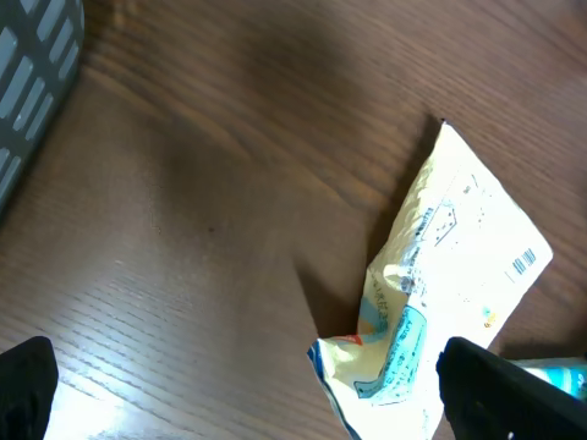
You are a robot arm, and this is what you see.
If we only count the gripper's forward direction, how far is the small barcode at column 526, row 262 from the fingertips? Give it in millimetres.
Answer:
156
Would a move to the left bring the gripper in line with the small barcode at column 526, row 262?
Answer:
No.
